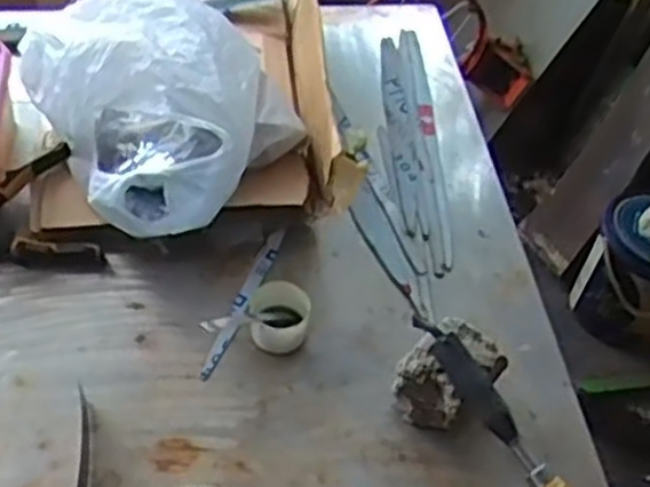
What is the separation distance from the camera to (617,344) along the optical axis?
74.56 inches

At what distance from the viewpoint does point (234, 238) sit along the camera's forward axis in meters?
1.086

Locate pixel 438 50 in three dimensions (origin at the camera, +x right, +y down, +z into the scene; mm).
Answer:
(185, -313, 1399)

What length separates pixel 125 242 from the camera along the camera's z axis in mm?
1037

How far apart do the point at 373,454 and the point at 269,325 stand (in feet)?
0.588

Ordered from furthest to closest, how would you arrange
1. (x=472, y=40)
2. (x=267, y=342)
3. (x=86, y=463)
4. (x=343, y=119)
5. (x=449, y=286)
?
(x=472, y=40) > (x=343, y=119) > (x=449, y=286) > (x=267, y=342) > (x=86, y=463)

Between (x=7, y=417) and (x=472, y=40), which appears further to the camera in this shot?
(x=472, y=40)

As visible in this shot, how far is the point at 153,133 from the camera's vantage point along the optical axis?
3.334 ft

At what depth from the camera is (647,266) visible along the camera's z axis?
1706 millimetres

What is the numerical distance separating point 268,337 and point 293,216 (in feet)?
0.612

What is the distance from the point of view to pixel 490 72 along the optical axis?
83.79 inches

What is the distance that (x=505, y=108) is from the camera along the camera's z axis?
2.109 meters

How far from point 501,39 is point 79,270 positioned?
1.466 metres

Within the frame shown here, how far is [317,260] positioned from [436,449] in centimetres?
28.9

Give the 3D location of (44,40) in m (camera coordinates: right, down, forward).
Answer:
(-0.333, -0.240, 1.019)

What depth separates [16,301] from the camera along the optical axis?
99.7 cm

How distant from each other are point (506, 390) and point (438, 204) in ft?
0.988

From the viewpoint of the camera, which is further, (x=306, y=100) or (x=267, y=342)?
(x=306, y=100)

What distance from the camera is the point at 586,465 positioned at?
947 mm

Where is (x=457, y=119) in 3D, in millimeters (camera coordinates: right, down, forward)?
(205, -193, 1337)

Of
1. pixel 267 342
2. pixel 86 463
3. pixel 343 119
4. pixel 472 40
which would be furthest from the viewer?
pixel 472 40

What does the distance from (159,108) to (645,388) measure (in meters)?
1.264

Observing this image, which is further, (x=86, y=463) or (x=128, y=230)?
(x=128, y=230)
